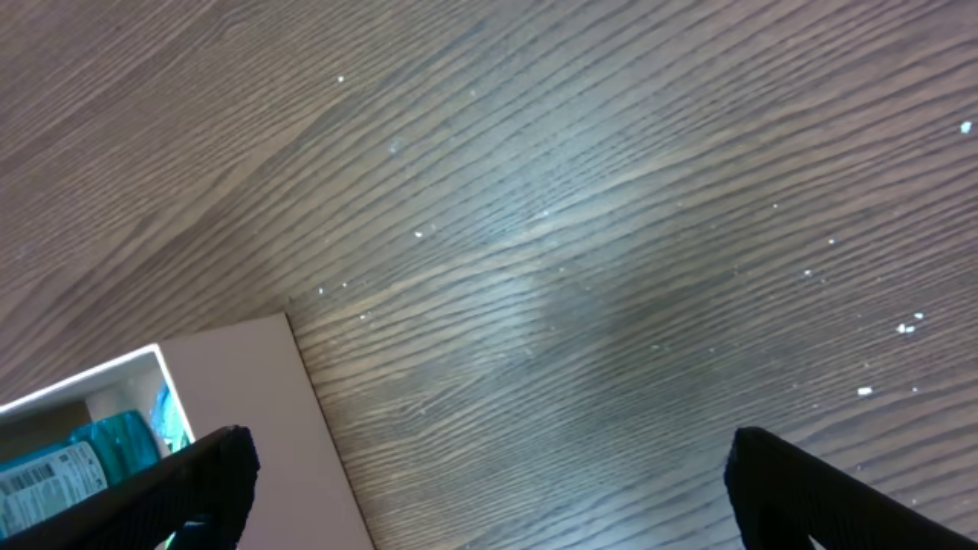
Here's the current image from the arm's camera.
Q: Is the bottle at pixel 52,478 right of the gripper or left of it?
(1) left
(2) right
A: (1)
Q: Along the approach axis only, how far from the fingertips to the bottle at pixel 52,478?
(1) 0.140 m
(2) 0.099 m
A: (1)
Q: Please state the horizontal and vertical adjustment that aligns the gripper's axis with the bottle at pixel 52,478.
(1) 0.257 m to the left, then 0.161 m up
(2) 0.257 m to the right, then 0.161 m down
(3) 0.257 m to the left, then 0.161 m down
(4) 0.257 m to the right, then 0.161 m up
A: (3)
